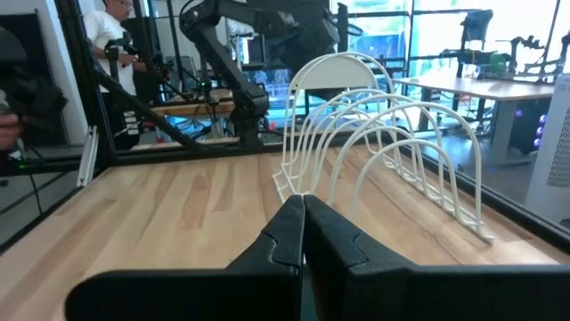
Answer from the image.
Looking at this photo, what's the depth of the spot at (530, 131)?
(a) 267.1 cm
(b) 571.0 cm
a
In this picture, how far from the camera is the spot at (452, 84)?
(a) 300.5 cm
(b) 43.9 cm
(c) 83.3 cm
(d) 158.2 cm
a
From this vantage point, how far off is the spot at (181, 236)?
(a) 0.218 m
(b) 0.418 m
b
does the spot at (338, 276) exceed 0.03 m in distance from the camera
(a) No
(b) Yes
b
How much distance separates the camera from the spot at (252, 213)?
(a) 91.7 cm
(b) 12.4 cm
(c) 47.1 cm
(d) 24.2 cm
c
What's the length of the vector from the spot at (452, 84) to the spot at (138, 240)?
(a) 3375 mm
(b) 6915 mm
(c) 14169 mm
a
